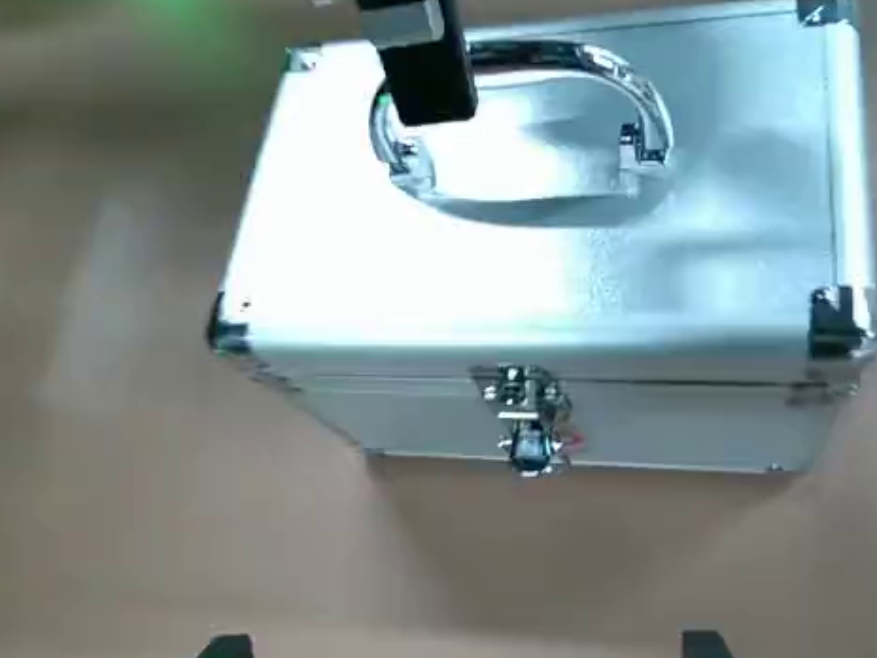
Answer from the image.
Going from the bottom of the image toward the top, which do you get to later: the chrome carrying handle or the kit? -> The chrome carrying handle.
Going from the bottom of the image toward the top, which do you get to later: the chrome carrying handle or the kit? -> The chrome carrying handle.
